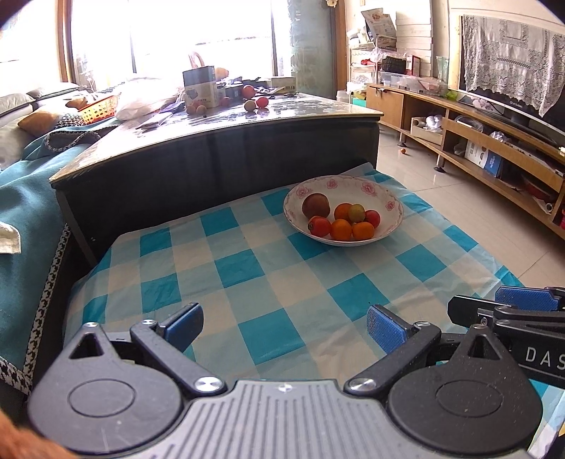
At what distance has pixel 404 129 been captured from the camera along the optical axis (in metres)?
1.439

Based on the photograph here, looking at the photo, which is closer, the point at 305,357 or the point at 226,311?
the point at 305,357

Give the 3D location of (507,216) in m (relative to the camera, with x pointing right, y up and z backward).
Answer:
(1.008, 0.128, -0.863)

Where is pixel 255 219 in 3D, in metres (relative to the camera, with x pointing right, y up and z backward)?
(-0.046, 0.041, -0.423)

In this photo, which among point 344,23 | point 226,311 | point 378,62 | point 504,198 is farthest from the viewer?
point 344,23

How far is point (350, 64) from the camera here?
6.317 feet

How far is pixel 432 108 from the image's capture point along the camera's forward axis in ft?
4.248

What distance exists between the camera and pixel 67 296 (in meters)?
0.343

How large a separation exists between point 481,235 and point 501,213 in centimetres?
28.6

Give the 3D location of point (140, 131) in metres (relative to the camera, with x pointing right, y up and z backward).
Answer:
(-0.328, 0.257, -0.495)

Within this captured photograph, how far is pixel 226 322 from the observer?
28.2 centimetres

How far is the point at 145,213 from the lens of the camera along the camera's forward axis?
42.9 cm

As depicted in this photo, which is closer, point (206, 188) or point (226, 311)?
point (226, 311)

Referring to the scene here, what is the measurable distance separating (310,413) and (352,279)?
0.281 metres

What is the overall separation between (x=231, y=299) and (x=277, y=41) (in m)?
2.832

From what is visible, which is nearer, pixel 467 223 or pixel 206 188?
pixel 206 188

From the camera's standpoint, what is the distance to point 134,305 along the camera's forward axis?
296 millimetres

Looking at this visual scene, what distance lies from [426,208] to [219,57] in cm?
271.1

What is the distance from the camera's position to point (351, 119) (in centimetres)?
44.0

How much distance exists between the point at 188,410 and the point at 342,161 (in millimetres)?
512

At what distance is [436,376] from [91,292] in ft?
1.363

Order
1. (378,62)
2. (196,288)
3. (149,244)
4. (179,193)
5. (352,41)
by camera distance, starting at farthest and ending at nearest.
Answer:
(352,41)
(378,62)
(179,193)
(149,244)
(196,288)

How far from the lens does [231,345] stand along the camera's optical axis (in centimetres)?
25.8
